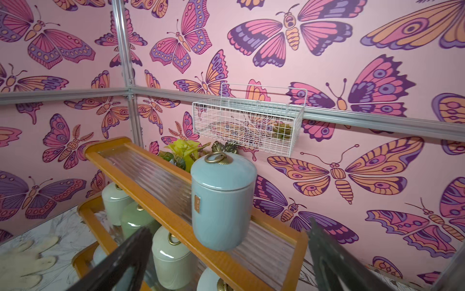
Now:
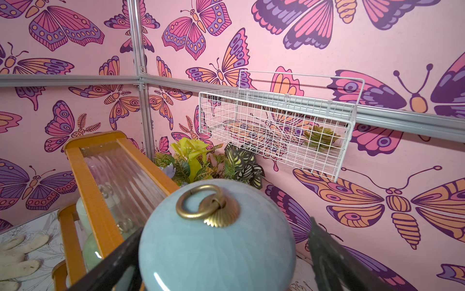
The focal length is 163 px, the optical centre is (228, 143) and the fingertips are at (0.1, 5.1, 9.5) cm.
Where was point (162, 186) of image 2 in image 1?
[175, 172]
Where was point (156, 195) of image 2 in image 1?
[171, 178]
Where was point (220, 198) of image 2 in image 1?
[223, 157]
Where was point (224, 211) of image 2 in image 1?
[225, 162]
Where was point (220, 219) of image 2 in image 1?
[224, 164]
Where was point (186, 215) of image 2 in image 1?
[210, 164]
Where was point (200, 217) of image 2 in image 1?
[216, 161]
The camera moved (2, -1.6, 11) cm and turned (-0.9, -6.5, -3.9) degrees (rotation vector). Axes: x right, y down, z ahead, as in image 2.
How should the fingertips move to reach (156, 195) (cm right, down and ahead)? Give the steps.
Match in image 1: (171, 178)
Lens distortion: small
With the camera's turn undone = (171, 178) rotated by (0.9, 6.5, 3.9) degrees = (189, 171)
Parallax in x = 189 - 156 = 33 px
Pixels from centre = 189 - 228 = -39 px
Depth = (focal length * move right - pixels from centre * move ahead) / parallax = (163 * 2 - (-39) * 11) / 33 = (326 - (-429)) / 33 = 755 / 33 = 22.9 cm
Right of the camera ≈ -10.1 cm
Down from the camera ≈ 6.9 cm
Offset = (right, down, depth) - fingertips = (-10.1, 6.9, 22.9) - (0.1, 5.1, 9.5) = (-10.2, 1.8, 13.4) cm
Between the fingers? no
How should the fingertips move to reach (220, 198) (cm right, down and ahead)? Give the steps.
Match in image 1: (223, 157)
Lens distortion: small
With the camera's turn undone = (223, 157) rotated by (0.9, 6.5, 3.9) degrees = (241, 155)
Parallax in y = 155 - 198 = -43 px
Pixels from centre = 155 - 143 = 12 px
Depth = (focal length * move down - pixels from centre * move ahead) / parallax = (163 * (-1.6) - 12 * 11) / (-43) = (-260.8 - 132) / (-43) = -392.8 / (-43) = 9.1 cm
Right of the camera ≈ -0.4 cm
Down from the camera ≈ 2.9 cm
Offset = (right, down, depth) - fingertips = (-0.4, 2.9, 9.1) - (0.1, 5.1, 9.5) = (-0.5, -2.2, -0.4) cm
Between the fingers? no
